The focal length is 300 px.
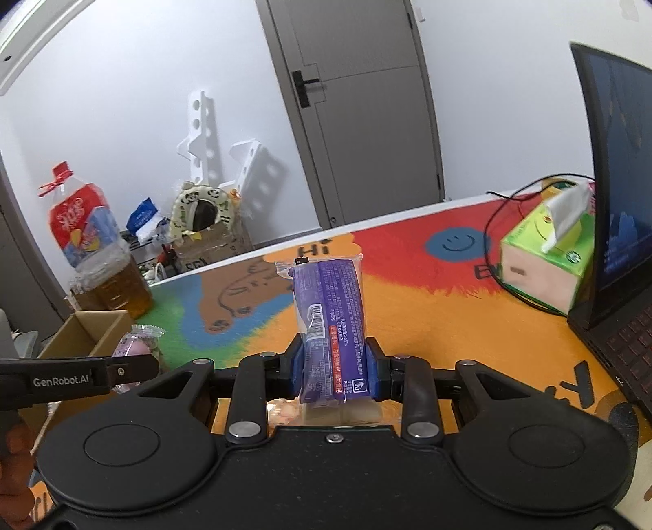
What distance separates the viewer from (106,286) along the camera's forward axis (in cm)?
39.3

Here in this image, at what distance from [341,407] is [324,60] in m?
1.808

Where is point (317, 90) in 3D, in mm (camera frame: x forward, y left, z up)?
(1528, 96, 1025)

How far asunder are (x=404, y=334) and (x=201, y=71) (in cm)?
183.9

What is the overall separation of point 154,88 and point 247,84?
0.611 m

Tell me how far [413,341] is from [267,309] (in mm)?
187

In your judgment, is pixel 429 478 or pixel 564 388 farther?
pixel 564 388

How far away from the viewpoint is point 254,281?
444mm

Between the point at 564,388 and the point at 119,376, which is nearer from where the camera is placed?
the point at 119,376

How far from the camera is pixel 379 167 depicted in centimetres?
180.8

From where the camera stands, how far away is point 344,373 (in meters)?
0.125

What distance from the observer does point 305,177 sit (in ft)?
5.933

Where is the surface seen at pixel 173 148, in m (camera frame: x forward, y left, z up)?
(1.610, 1.005, 0.761)

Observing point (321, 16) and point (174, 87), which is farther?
point (174, 87)

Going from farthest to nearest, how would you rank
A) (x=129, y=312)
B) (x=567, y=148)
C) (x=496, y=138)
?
(x=496, y=138)
(x=567, y=148)
(x=129, y=312)

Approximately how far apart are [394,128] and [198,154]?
116.1 centimetres

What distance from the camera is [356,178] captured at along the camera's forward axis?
72.38 inches

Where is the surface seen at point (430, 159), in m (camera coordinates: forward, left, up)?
(1.794, -0.619, 0.704)

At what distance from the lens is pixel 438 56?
125.9cm

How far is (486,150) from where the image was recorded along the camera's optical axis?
119.4 cm

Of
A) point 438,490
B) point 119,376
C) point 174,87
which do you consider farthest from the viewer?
point 174,87

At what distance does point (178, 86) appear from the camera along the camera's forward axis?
1405 millimetres

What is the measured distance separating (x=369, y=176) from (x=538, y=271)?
5.542ft
